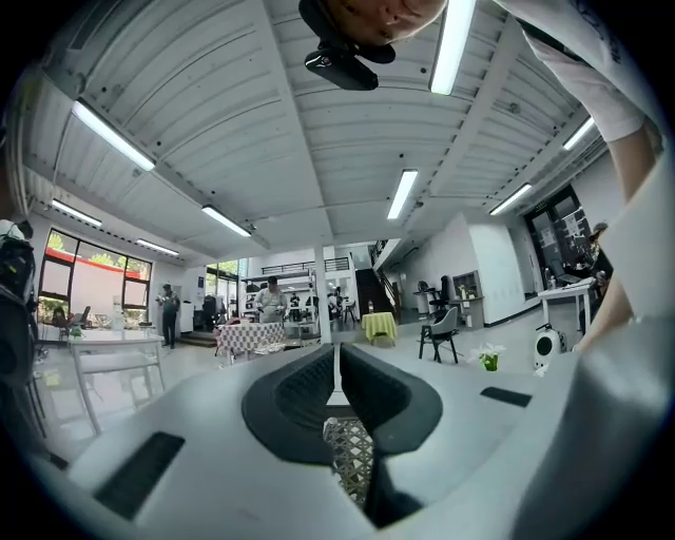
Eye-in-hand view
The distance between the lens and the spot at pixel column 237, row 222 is 301 cm.
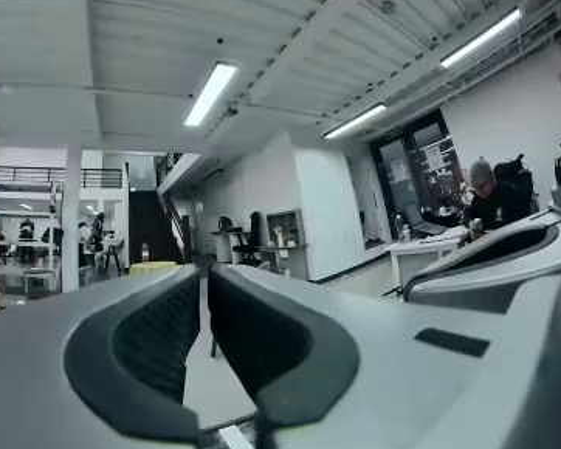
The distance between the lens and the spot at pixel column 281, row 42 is 195 cm.
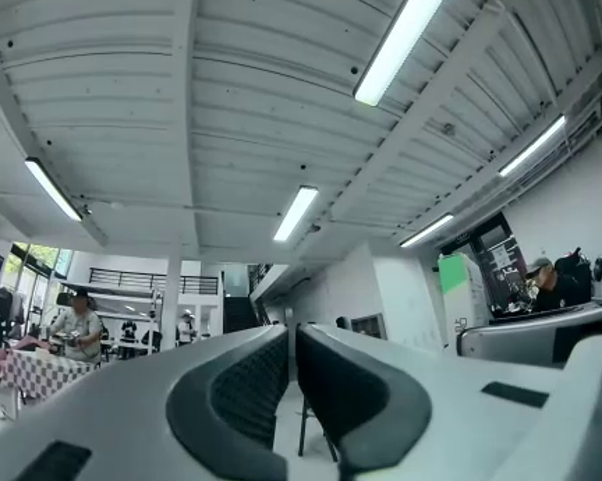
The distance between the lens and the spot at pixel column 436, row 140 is 209 cm.
